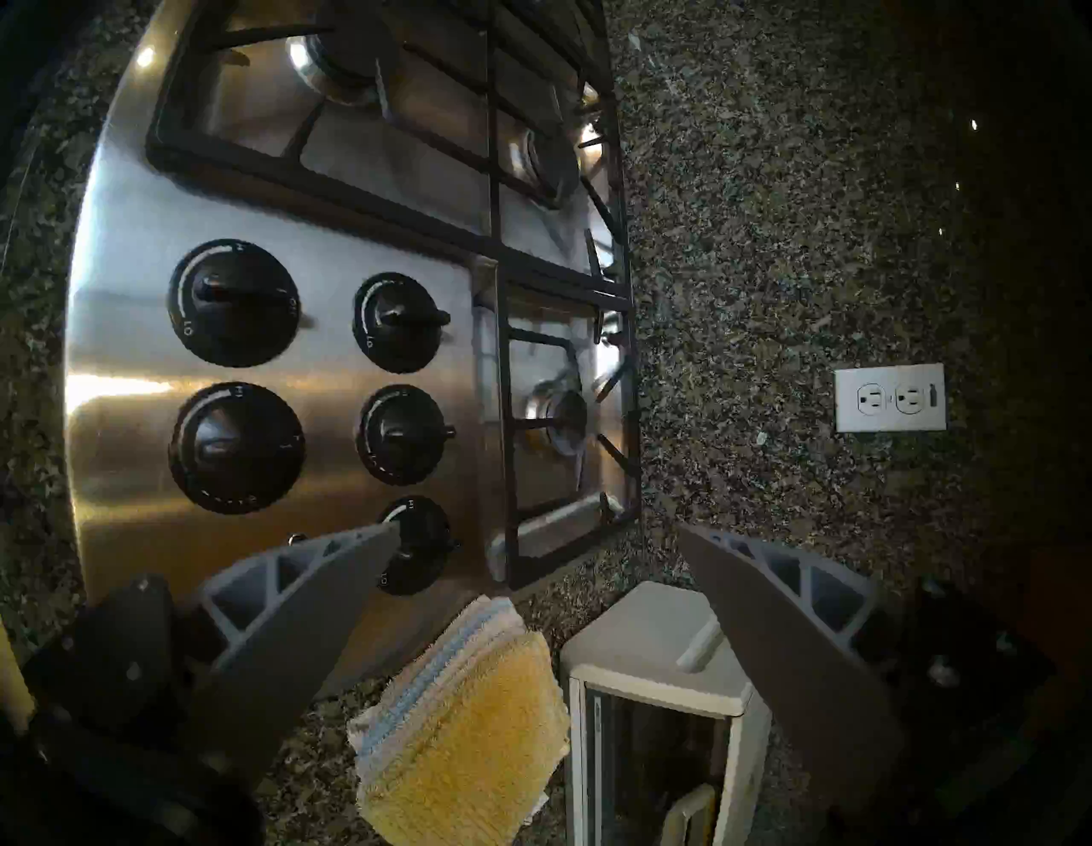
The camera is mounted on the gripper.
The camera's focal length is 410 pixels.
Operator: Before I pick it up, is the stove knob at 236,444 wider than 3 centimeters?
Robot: Yep
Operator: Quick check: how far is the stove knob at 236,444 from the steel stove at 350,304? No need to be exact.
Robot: 11 centimeters
